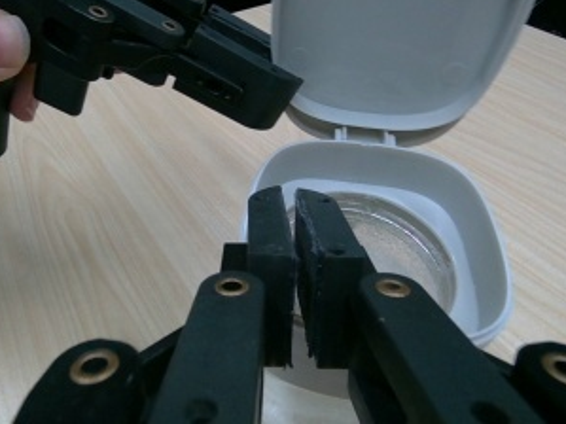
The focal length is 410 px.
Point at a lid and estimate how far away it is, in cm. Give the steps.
Position in the image: (394, 38)
Opposite edges: (273, 56), (504, 56)
Span in the image = 504 − 273 = 231 px
Real span ≈ 7.9 cm
Distance from the camera = focal length × real span / span in the image = 410 × 7.9 / 231 = 14.0 cm
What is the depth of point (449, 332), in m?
0.060
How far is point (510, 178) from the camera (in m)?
0.285
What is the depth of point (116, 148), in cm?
30.4
